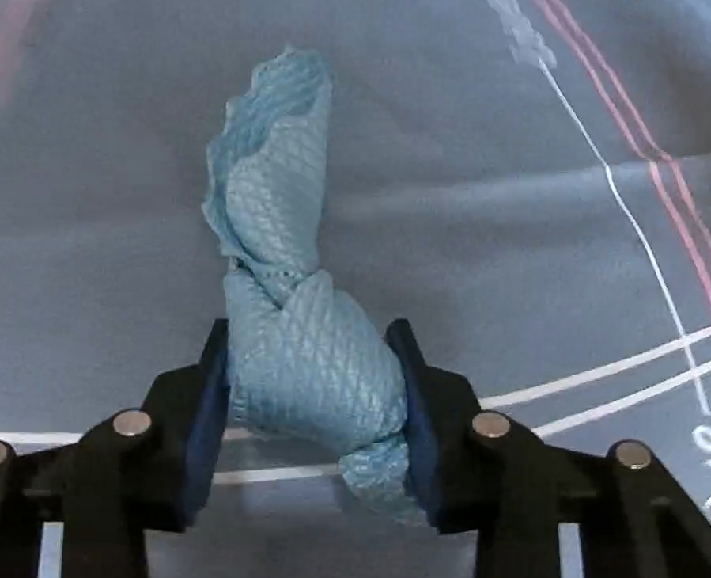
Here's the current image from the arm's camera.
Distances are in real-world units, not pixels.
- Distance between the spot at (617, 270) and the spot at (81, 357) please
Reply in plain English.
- That's roughly 7.8 inches.
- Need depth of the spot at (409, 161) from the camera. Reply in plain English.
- Approximately 7.3 inches.
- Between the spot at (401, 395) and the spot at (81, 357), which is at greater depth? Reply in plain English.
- The spot at (81, 357) sits farther back.
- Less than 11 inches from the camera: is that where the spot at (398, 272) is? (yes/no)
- yes
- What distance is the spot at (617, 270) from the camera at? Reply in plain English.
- Estimated at 6.8 inches.
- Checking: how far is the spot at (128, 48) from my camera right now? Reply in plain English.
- About 8.0 inches.
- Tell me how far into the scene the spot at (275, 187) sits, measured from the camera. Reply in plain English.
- Depth: 4.1 inches.
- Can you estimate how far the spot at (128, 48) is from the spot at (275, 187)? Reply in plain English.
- 6.7 inches
